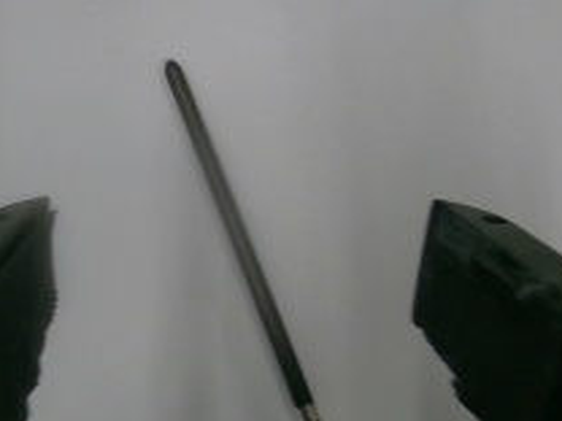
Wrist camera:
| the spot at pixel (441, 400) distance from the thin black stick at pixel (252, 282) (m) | 0.065 |
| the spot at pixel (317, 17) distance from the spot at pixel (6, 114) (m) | 0.109 |
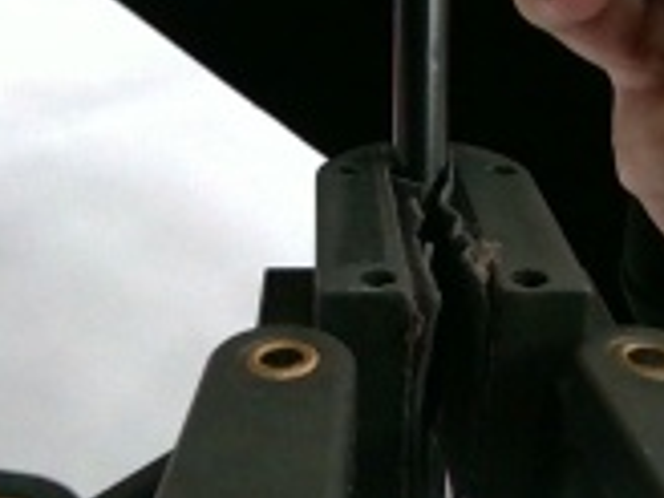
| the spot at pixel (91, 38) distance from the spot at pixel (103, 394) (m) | 0.255 |
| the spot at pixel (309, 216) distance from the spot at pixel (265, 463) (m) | 0.391 |
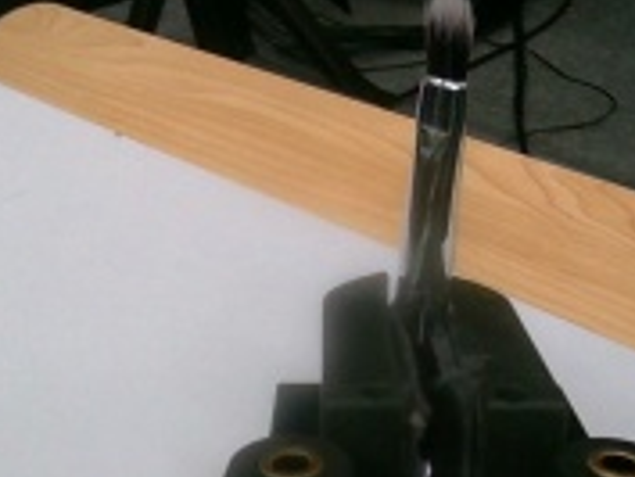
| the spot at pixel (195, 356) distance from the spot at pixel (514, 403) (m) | 0.223 |
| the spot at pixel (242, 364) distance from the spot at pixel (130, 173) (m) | 0.130 |
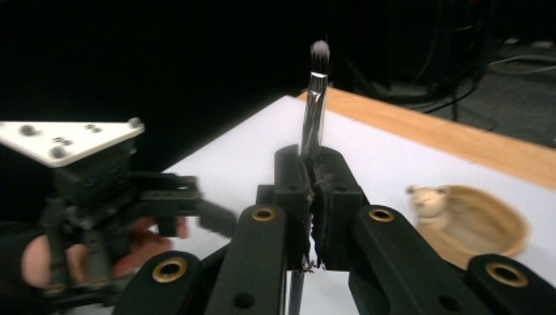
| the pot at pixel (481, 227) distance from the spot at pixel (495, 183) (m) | 0.109 |
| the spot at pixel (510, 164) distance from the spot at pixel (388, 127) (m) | 0.182 |
